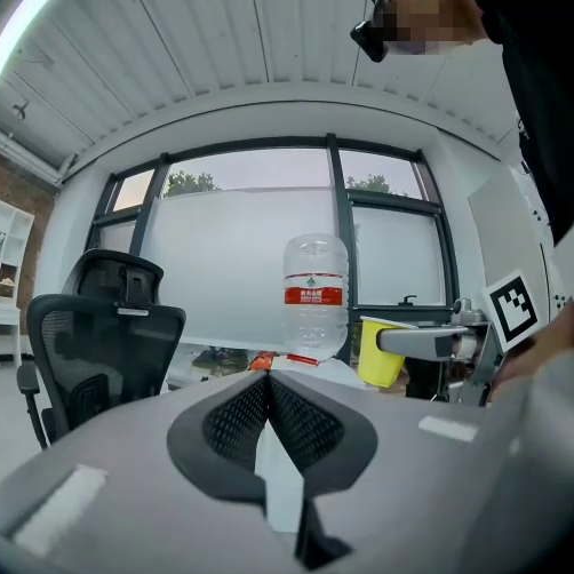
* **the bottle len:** 40.9 cm
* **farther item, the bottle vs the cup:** The bottle
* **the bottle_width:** 20.1 cm
